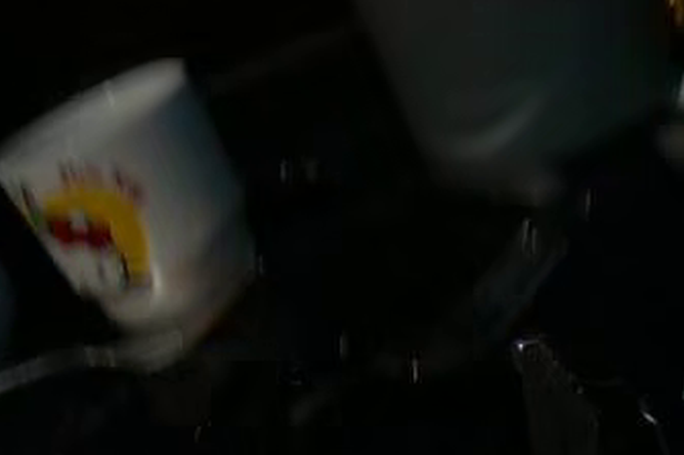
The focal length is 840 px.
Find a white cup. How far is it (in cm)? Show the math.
Location: (121, 179)
Edge pixels: (60, 269), (227, 158)
Apparent span = √((227 − 60)² + (269 − 158)²) = 201 px
Actual span ≈ 7.9 cm
Distance from the camera = focal length × actual span ÷ apparent span = 840 × 7.9 ÷ 201 = 33.0 cm
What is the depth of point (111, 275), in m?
0.32
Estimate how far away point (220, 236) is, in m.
0.32
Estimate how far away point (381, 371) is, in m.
0.25
